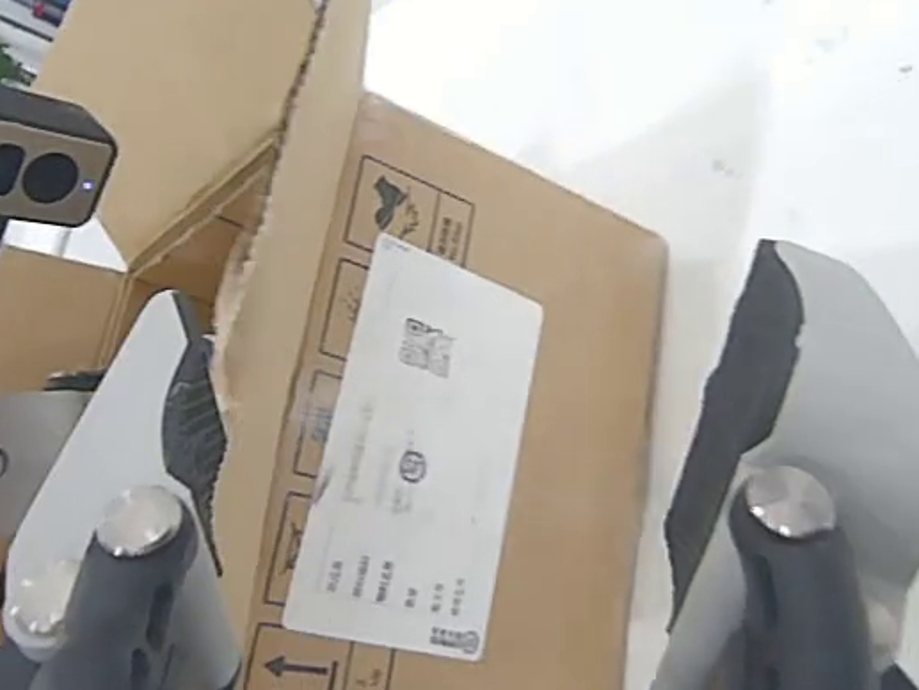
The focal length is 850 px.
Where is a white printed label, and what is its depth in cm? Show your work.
Location: (407, 504)
Endpoints: (379, 644), (470, 272)
Size in the image = √((470 − 379)² + (644 − 272)²) = 383 px
Real size ≈ 12.4 cm
Depth = focal length × real size ÷ size in the image = 850 × 12.4 ÷ 383 = 27.5 cm
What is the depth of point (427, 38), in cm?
62.5
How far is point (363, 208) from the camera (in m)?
0.277
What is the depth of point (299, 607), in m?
0.247
